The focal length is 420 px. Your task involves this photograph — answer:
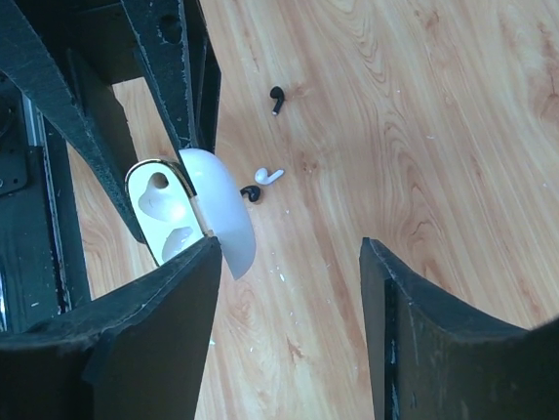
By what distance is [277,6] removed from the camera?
512mm

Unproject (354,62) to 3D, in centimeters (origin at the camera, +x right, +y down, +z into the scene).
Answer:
(8.8, -17.3, 48.0)

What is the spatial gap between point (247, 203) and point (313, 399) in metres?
0.213

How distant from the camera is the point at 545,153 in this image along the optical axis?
16.61 inches

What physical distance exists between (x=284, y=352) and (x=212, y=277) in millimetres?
314

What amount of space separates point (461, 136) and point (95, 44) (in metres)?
0.386

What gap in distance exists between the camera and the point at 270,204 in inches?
18.22

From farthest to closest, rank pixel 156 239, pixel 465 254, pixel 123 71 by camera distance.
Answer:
pixel 465 254 → pixel 123 71 → pixel 156 239

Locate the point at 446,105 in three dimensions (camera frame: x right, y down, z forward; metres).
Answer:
(0.185, -0.116, 0.451)

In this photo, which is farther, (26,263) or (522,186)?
(26,263)

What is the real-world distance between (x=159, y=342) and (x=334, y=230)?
362mm

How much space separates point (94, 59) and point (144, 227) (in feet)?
0.245

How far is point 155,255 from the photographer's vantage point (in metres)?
0.159

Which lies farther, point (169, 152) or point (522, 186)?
point (169, 152)

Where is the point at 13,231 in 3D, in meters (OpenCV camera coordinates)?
(-0.312, 0.025, 0.507)

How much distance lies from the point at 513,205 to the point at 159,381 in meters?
0.423

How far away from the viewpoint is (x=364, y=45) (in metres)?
0.482

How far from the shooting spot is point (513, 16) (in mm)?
457

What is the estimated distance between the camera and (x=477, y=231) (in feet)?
1.376

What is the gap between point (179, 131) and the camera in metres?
0.155

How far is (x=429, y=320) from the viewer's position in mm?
73

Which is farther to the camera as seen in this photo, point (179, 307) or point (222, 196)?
point (222, 196)

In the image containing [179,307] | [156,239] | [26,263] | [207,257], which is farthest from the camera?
[26,263]
